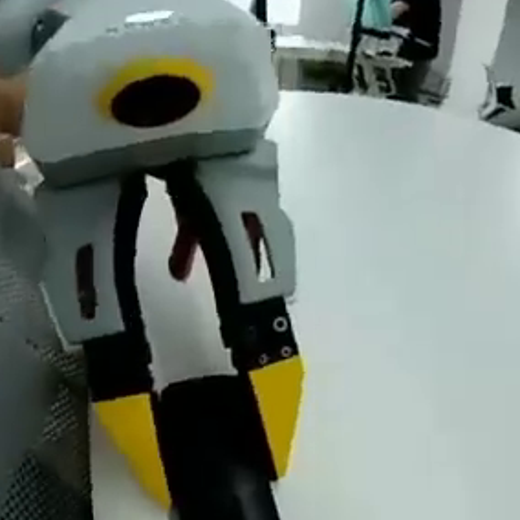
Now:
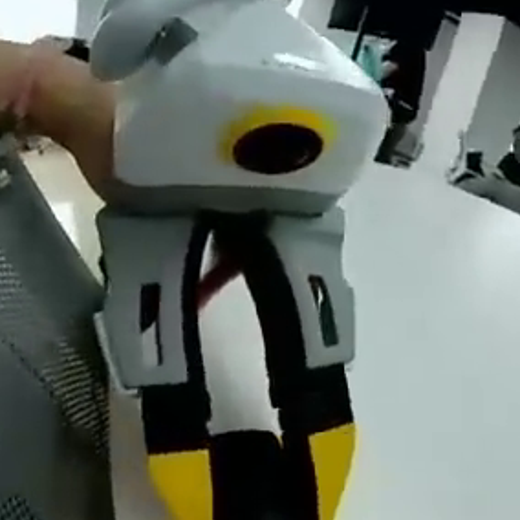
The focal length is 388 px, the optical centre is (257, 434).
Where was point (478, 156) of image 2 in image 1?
[508, 90]
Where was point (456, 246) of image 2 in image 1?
[478, 180]
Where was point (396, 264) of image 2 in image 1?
[405, 202]
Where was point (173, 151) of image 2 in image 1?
[58, 141]
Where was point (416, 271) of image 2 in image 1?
[428, 208]
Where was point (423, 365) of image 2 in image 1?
[428, 305]
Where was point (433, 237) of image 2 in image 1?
[451, 172]
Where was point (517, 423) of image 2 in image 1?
out of view
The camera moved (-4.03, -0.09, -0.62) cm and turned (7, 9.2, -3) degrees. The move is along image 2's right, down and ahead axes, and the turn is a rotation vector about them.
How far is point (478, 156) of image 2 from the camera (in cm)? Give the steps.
Same point in image 1: (508, 90)
Lens distortion: too large to triangulate
Estimated depth ≈ 212.1 cm
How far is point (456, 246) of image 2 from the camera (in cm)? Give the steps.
Same point in image 1: (478, 180)
Lens distortion: too large to triangulate
Estimated depth ≈ 41.5 cm
